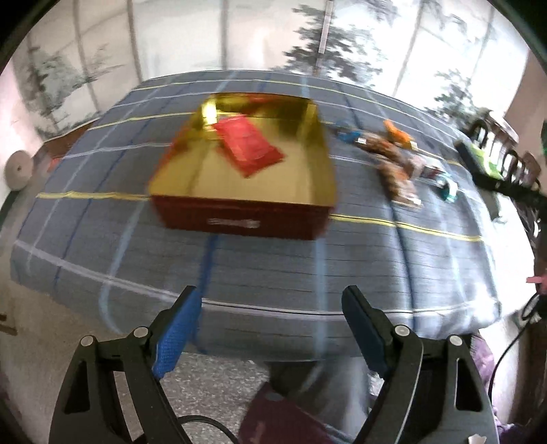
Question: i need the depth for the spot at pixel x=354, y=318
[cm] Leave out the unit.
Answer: 9.2

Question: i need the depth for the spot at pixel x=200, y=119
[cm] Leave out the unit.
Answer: 26.7

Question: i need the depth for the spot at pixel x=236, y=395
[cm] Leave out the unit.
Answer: 57.5

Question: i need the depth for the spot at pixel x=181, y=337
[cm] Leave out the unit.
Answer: 7.9

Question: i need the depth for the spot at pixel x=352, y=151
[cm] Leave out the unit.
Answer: 30.0

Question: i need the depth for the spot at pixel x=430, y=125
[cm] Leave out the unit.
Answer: 46.3

